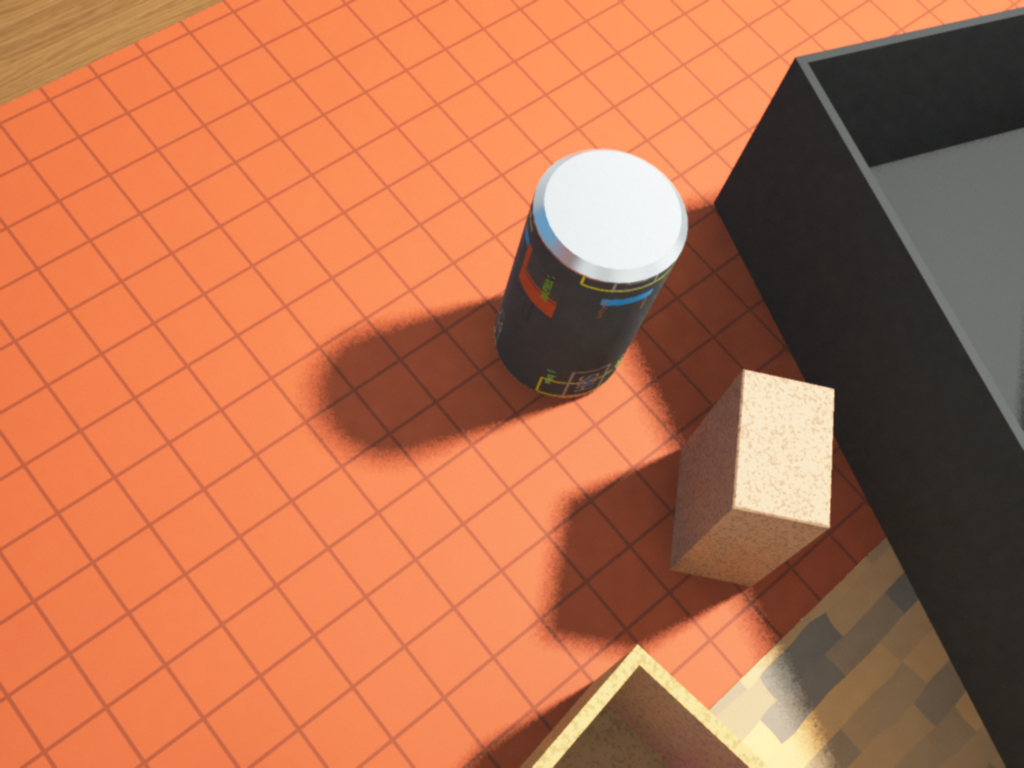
Operator: For this image, determine the depth of the can at 587,270.
Robot: 45.7 cm
Operator: Tell me the distance from the viewpoint to the box at 754,479.
Robot: 46.0 cm
Operator: how far away is pixel 110,297 from the camera in this shot
Robot: 55.0 cm
Operator: Based on this photo, what's the distance between the box at 754,479 and the can at 587,270?
Robot: 10.8 cm
Operator: Check: pixel 846,390 nearer than 80 cm to camera?
Robot: yep
Operator: Camera distance of pixel 161,748?
Robot: 46.9 cm
